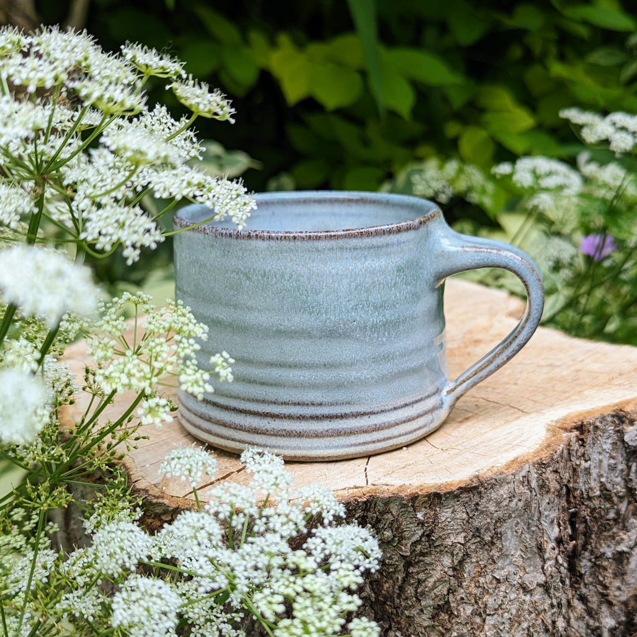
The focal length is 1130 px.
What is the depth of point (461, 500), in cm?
37.1
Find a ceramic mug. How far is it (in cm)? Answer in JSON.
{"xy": [333, 321], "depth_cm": 37.3}
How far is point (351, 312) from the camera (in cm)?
37.4
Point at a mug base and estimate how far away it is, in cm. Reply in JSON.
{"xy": [314, 430], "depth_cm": 37.9}
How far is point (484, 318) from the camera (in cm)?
52.8
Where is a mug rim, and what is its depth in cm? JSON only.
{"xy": [318, 234], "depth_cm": 36.6}
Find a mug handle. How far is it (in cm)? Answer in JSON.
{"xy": [505, 260], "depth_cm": 39.3}
